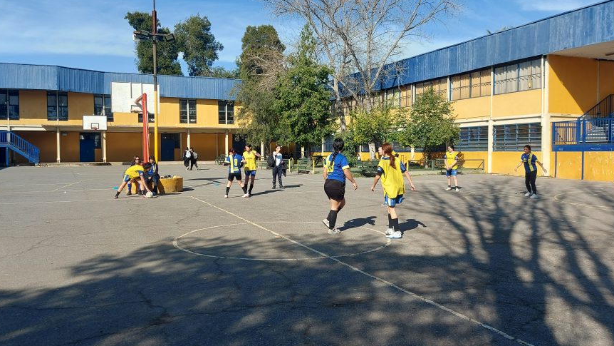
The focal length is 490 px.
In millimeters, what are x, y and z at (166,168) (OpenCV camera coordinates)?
(-11288, -344, 38657)

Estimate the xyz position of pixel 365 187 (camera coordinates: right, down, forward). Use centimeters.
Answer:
(243, 59, 2033)

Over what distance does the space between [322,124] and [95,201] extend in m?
23.5

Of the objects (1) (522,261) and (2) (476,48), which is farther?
(2) (476,48)

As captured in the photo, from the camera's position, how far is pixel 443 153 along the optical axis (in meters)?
34.1

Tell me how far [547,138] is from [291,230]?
21.3 meters

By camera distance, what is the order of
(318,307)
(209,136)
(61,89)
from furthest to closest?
(209,136) → (61,89) → (318,307)

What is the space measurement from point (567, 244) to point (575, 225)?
7.25 feet

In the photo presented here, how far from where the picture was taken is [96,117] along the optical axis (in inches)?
1724

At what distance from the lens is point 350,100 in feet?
147

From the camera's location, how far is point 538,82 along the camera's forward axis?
26947 millimetres

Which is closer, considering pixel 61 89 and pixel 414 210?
pixel 414 210

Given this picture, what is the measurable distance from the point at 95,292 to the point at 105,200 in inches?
406

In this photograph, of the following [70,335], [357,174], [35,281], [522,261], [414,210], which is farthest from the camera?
[357,174]

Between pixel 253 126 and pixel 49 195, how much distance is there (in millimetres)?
26817

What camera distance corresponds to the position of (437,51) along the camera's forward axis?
34303 millimetres

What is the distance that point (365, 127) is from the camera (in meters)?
29.2

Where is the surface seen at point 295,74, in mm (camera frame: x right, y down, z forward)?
(-816, -7186, 35415)

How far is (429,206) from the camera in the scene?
13.9 metres

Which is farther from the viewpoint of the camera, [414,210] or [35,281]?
[414,210]

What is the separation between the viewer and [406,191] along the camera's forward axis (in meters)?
18.2

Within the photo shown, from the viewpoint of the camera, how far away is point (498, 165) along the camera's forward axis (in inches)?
1169

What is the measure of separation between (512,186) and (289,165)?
18018mm
